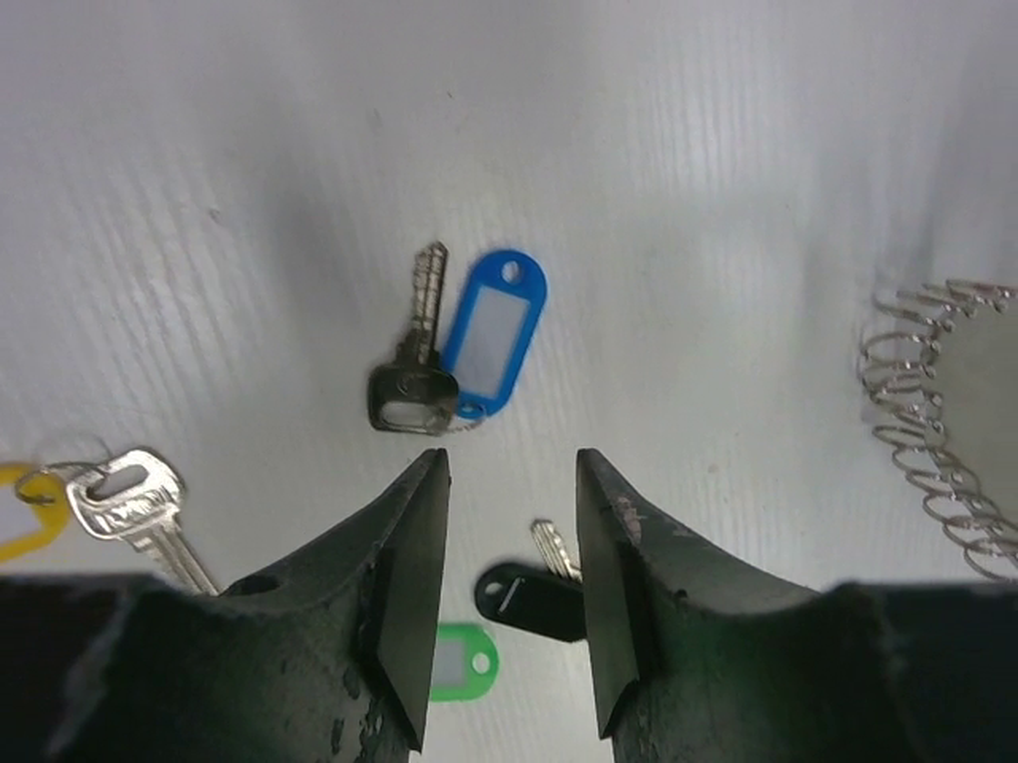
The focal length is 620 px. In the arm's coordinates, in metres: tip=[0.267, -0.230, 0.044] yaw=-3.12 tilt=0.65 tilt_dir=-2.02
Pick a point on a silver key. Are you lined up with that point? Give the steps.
Silver key: at (549, 541)
Where the gripper would land if it went straight down: (474, 415)
Offset right in the image ≈ 0.025 m
Offset up in the image ≈ -0.049 m
Image right, in the arm's axes = (cos(yaw), sin(yaw)) = (cos(-3.12), sin(-3.12)) = (-1.000, -0.022)
Image up, in the arm's axes = (-sin(yaw), cos(yaw)) = (0.022, -1.000)
Move = offset right × image right + offset up × image up = 0.025 × (-1.000, -0.022) + (-0.049) × (0.022, -1.000) = (-0.026, 0.048) m
New position = tip + move = (0.267, -0.230) + (-0.026, 0.048) = (0.241, -0.182) m
Length of the move = √((-0.026)² + 0.048²) = 0.055 m
Lined up (within 0.02 m)? 0.055 ≥ 0.02, so no
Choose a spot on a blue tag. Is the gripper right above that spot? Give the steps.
Blue tag: at (503, 298)
Where the gripper would land if it went straight down: (474, 415)
Offset right in the image ≈ 0.010 m
Offset up in the image ≈ 0.034 m
Image right, in the arm's axes = (cos(yaw), sin(yaw)) = (cos(-3.12), sin(-3.12)) = (-1.000, -0.022)
Image up, in the arm's axes = (-sin(yaw), cos(yaw)) = (0.022, -1.000)
Move = offset right × image right + offset up × image up = 0.010 × (-1.000, -0.022) + 0.034 × (0.022, -1.000) = (-0.009, -0.034) m
New position = tip + move = (0.267, -0.230) + (-0.009, -0.034) = (0.258, -0.264) m
Length of the move = √((-0.009)² + (-0.034)²) = 0.035 m
Lined up (within 0.02 m)? 0.035 ≥ 0.02, so no
